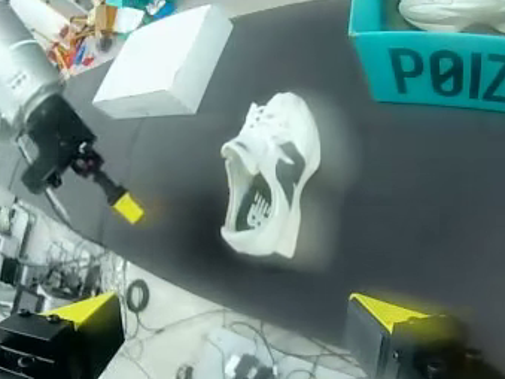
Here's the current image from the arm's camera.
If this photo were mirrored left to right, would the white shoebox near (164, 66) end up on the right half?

Yes.

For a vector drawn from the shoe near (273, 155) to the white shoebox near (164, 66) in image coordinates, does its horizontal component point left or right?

Left.

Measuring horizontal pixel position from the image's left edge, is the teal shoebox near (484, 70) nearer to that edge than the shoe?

No.

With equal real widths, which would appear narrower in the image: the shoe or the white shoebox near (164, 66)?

The white shoebox.

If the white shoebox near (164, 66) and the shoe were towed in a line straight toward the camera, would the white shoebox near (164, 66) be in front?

No.

